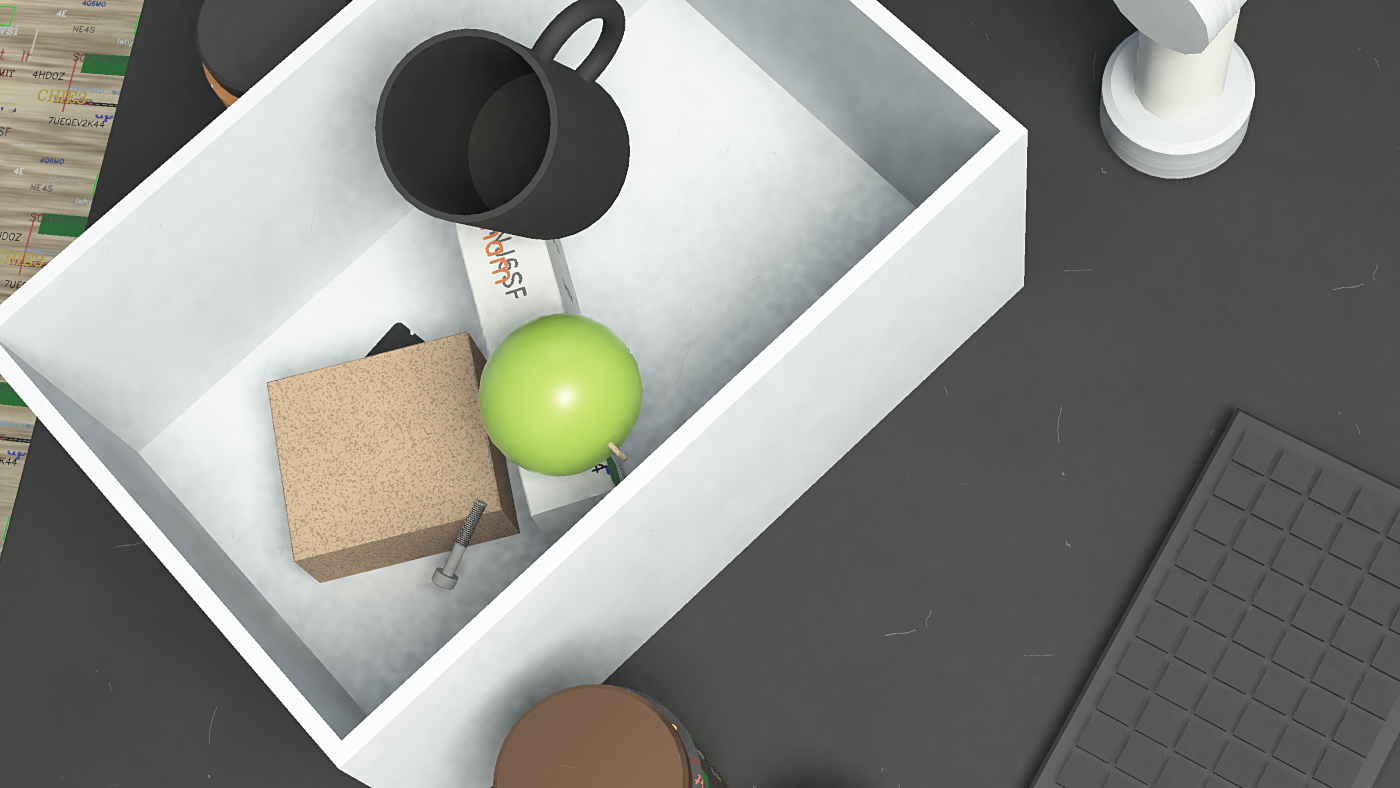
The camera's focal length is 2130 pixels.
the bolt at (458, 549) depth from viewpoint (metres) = 0.986
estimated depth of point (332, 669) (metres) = 1.019
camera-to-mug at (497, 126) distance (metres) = 0.980
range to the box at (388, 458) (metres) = 1.004
